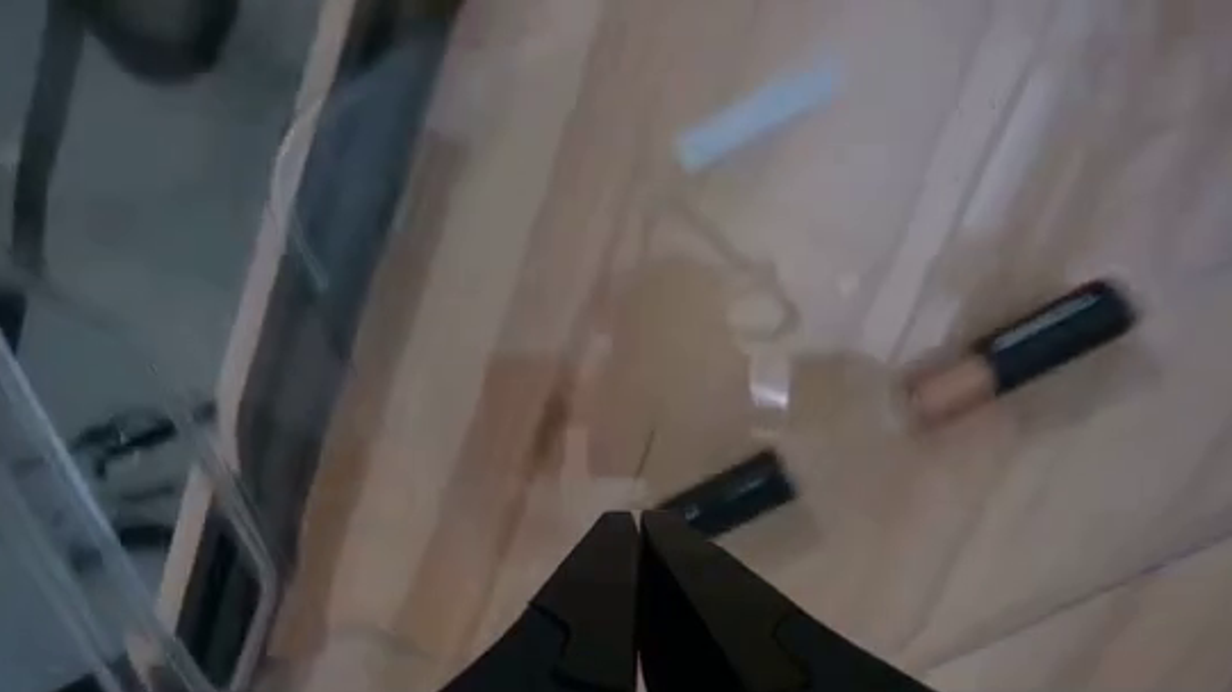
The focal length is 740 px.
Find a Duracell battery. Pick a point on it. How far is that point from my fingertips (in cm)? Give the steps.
Where the fingertips would meet: at (631, 545), depth ≈ 11.0 cm
Duracell battery: at (1087, 317), depth ≈ 17.3 cm
Forward = object depth - fingertip depth = 17.3 - 11.0 = 6.3 cm
Right of the fingertips ≈ 11.4 cm
Down from the fingertips ≈ -4.2 cm
Total distance = √(forward² + right² + down²) = √(6.3² + 11.4² + (-4.2)²) = 13.7 cm
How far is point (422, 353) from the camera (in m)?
0.212
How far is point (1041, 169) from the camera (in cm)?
17.3
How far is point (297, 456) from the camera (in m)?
0.217
